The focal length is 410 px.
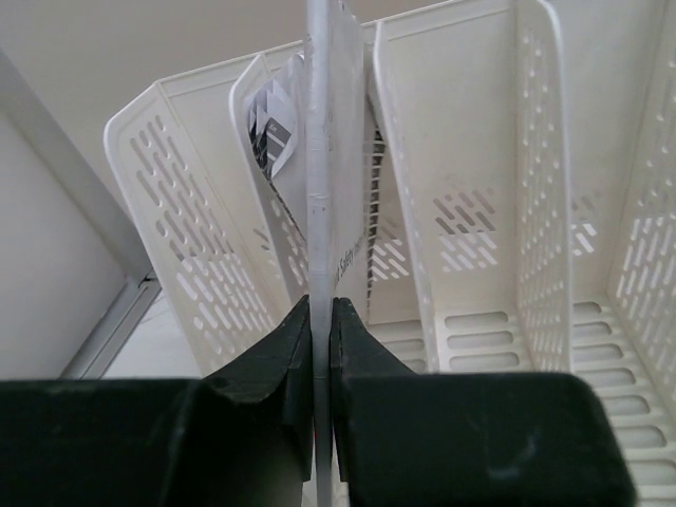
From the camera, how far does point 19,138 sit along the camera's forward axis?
0.530 metres

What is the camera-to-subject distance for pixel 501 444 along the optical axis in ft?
0.100

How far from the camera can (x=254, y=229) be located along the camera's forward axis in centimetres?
37.2

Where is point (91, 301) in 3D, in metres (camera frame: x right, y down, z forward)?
(-0.377, 0.064, 0.619)

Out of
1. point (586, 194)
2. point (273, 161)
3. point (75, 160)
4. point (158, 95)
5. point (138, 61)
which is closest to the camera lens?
point (273, 161)

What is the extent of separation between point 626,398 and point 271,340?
32.1 centimetres

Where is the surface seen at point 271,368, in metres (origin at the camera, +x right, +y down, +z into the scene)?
(-0.014, 0.022, 0.083)

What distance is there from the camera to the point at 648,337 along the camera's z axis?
30.7 cm

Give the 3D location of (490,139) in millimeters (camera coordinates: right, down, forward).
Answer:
(107, -85, 294)

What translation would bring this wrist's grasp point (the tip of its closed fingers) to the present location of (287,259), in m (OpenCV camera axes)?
(-0.027, -0.016, 0.107)

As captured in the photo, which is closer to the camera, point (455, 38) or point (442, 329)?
point (455, 38)

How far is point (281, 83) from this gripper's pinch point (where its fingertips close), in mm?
134

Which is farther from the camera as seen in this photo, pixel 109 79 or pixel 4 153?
pixel 4 153

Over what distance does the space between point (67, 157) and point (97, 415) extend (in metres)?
0.664

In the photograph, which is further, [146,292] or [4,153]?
[146,292]

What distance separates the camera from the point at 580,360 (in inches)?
13.30

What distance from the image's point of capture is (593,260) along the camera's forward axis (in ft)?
1.144

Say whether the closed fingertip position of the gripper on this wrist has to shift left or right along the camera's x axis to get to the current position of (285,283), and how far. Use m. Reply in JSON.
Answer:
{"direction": "left", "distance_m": 0.028}

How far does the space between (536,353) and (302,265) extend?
0.668 feet

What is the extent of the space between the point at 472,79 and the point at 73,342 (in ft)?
2.019

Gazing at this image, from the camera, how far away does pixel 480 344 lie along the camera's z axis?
37.4cm

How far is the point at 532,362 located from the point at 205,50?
0.439 m

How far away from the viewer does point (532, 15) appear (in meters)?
0.207

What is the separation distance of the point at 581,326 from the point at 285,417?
1.208 ft

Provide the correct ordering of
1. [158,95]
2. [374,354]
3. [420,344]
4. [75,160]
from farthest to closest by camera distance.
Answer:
1. [75,160]
2. [420,344]
3. [158,95]
4. [374,354]

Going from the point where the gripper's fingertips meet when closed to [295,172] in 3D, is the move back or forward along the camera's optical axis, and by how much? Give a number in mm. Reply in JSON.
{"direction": "forward", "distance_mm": 75}

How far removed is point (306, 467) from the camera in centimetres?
9.6
